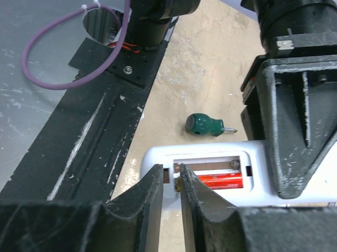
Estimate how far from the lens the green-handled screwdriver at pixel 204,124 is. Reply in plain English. Looks like 33.8 cm.
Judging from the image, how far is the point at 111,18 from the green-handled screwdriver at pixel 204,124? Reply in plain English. The distance is about 25.7 cm.
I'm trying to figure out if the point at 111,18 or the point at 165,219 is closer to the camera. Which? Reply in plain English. The nearer one is the point at 165,219.
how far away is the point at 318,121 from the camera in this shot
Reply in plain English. About 14.4 cm from the camera.
